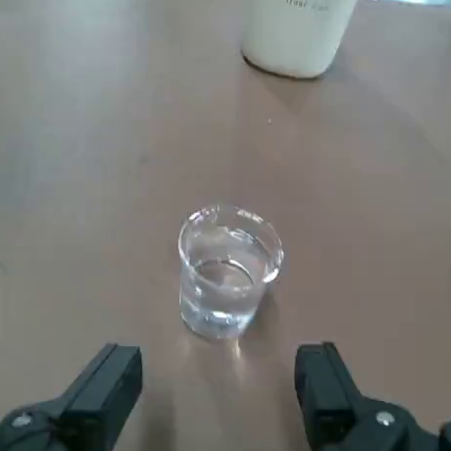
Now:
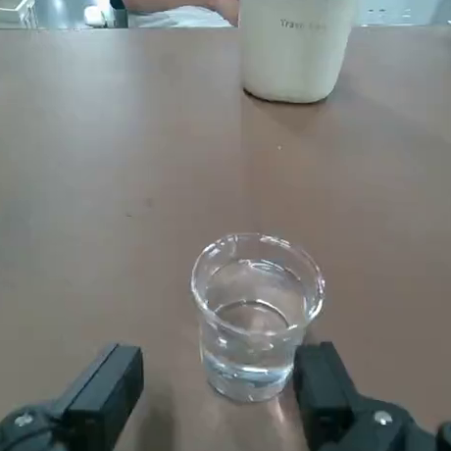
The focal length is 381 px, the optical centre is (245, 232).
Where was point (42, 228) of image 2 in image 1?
[47, 176]
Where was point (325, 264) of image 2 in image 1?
[294, 235]
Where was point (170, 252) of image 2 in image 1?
[161, 210]
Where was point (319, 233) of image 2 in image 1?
[293, 207]
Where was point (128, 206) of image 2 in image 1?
[126, 163]
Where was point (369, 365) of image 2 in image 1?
[316, 322]
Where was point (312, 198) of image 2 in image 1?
[292, 174]
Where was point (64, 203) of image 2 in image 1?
[67, 154]
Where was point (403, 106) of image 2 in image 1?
[392, 92]
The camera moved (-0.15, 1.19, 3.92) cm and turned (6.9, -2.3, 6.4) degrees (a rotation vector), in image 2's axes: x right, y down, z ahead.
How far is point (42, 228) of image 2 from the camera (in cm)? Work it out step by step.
Same point in image 1: (47, 176)
Lens distortion: small
Corrected for the turn = (47, 176) rotated by (-6.9, 2.3, -6.4) degrees = (65, 244)
Disparity in x = 65 - 42 = 23 px
Pixels from centre = 65 - 245 = -180 px
Depth = (focal length · move right - pixels from centre · move ahead) / disparity = (381 · (-0.15) - (-180) · 3.92) / 23 = (-57.15 - (-705.6)) / 23 = 648.45 / 23 = 28.2 cm
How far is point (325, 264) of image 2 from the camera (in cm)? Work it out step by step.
Same point in image 1: (294, 235)
Lens distortion: small
Corrected for the turn = (294, 235) rotated by (-6.9, 2.3, -6.4) degrees = (313, 275)
Disparity in x = 313 - 325 = -12 px
Pixels from centre = 313 - 245 = 68 px
Depth = (focal length · move right - pixels from centre · move ahead) / disparity = (381 · (-0.15) - 68 · 3.92) / (-12) = (-57.15 - 266.56) / (-12) = -323.71 / (-12) = 27.0 cm
